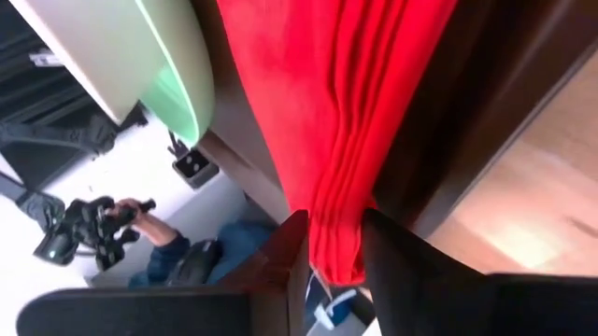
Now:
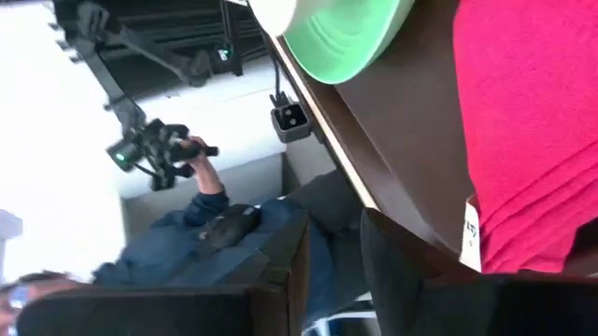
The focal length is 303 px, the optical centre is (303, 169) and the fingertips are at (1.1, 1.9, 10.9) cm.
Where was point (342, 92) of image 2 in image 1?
[216, 132]
